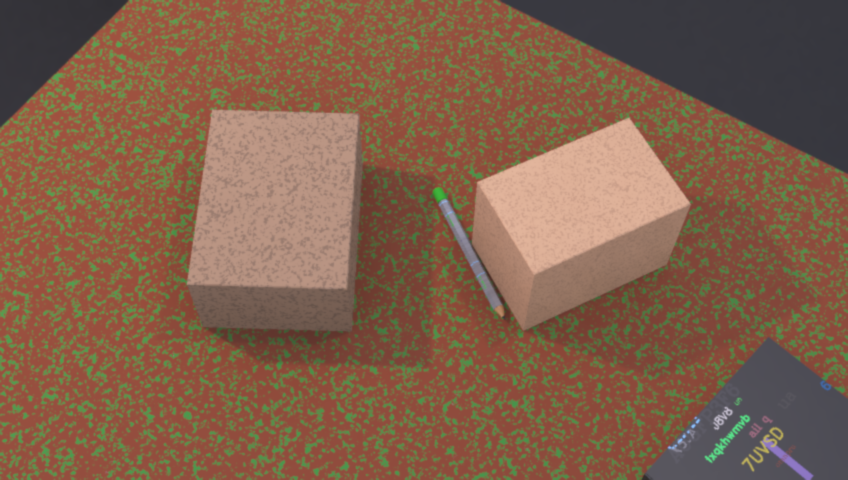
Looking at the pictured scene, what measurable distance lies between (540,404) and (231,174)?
0.29m

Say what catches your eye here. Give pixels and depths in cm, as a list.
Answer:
- pencil (469,251): 93.4 cm

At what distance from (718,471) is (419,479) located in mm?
216

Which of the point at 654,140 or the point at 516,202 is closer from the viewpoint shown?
the point at 516,202

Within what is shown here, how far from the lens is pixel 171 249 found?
37.12 inches

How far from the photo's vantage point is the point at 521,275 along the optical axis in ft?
2.80

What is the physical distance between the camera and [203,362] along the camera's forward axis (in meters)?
0.90

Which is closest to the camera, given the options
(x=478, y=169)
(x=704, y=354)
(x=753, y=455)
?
(x=753, y=455)

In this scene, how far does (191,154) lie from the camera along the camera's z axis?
98.8cm

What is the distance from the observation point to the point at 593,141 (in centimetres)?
88.1

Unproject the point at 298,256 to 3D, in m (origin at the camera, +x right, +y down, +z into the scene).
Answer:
(-0.093, 0.012, 0.856)

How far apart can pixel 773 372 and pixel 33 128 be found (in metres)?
0.65

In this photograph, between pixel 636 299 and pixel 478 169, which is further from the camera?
pixel 478 169

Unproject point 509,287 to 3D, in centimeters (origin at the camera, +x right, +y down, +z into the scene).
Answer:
(6.6, 3.7, 89.6)

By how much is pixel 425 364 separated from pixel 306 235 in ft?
0.45

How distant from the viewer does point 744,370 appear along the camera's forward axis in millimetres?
874

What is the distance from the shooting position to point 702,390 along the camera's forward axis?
0.89m

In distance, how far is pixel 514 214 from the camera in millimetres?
849
